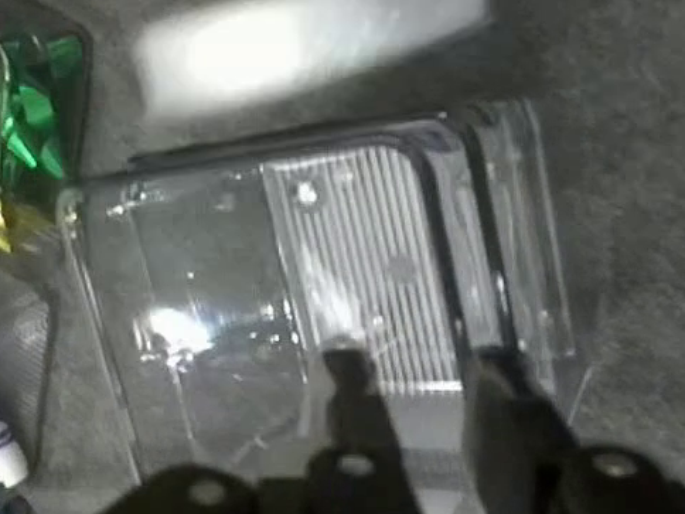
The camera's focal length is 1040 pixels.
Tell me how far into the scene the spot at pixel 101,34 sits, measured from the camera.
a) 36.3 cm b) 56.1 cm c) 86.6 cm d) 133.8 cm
a
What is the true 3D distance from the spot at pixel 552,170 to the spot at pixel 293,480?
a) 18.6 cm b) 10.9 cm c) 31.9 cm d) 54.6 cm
a
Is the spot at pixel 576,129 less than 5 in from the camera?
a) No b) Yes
a
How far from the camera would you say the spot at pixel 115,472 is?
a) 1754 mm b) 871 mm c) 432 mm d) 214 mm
c
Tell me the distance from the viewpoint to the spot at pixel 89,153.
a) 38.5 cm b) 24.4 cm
a
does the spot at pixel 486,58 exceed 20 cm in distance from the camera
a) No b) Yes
b
